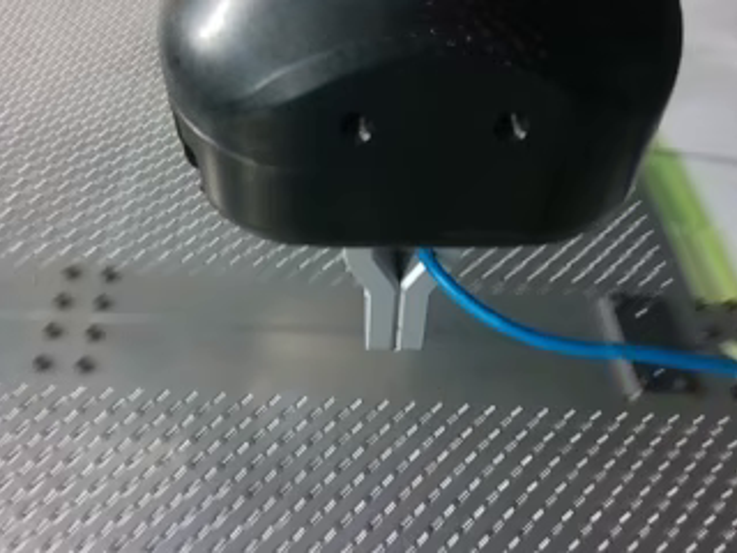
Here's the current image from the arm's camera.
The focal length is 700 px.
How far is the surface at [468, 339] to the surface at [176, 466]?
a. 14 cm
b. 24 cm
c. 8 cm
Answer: b. 24 cm
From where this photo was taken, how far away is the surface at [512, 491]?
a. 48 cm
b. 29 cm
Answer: a. 48 cm
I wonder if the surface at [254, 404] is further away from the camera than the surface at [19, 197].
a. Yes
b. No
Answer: b. No
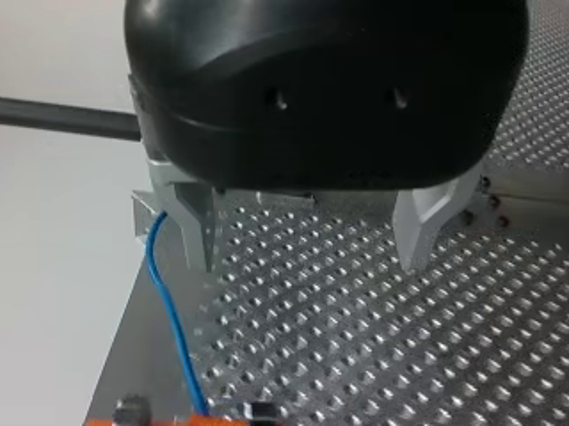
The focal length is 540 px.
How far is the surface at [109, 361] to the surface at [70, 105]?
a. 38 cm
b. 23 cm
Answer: a. 38 cm
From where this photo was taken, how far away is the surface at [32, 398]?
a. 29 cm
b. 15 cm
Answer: a. 29 cm
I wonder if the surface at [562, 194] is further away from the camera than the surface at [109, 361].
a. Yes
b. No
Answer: a. Yes
